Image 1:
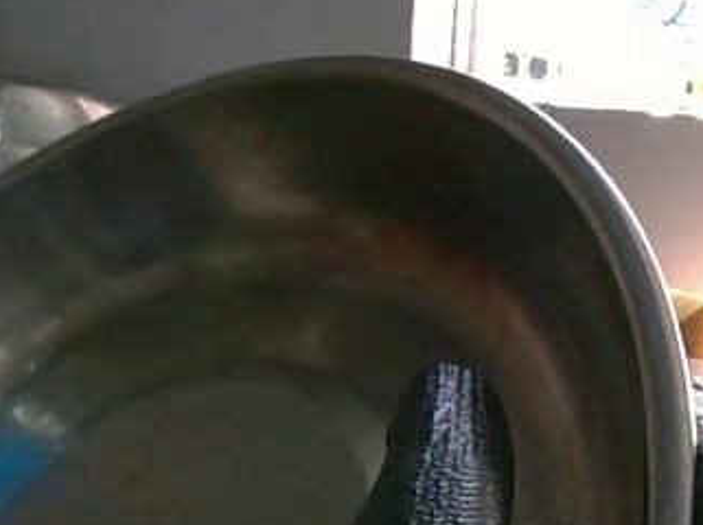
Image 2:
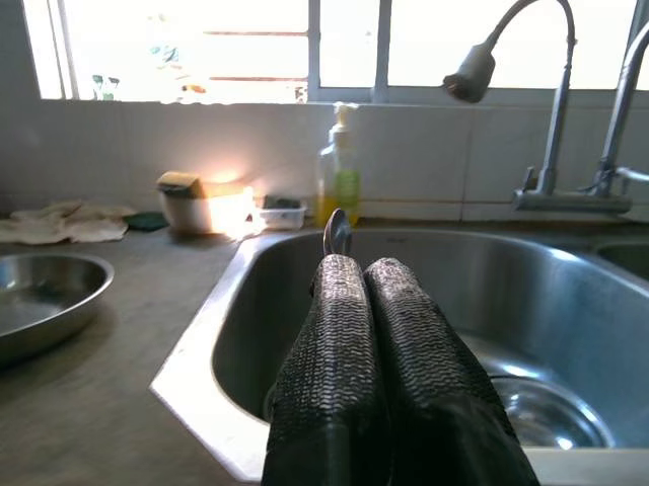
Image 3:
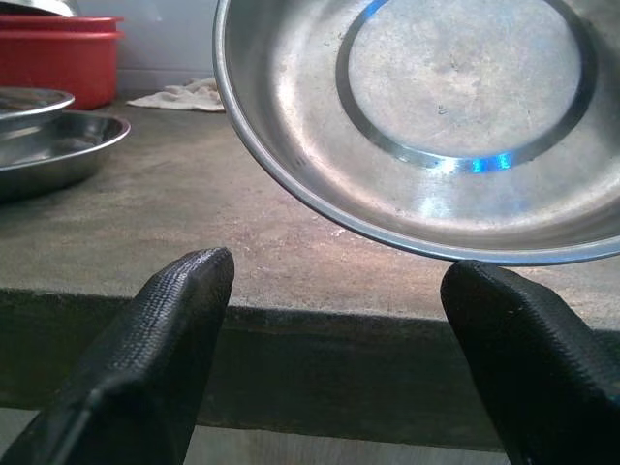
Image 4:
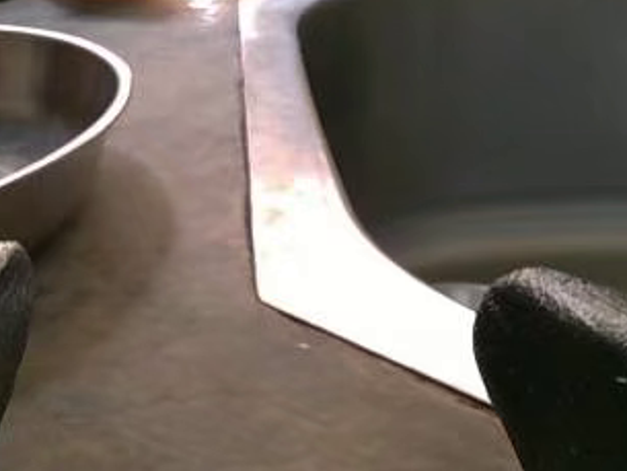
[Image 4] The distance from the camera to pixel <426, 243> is 0.565 m.
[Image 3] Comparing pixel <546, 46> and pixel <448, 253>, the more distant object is pixel <546, 46>.
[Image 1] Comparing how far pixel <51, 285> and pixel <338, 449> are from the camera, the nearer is pixel <338, 449>.
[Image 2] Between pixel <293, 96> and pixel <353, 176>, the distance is 0.224 m.
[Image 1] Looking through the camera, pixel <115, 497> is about 0.179 m away.
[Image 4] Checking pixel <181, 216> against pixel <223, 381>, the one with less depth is pixel <223, 381>.
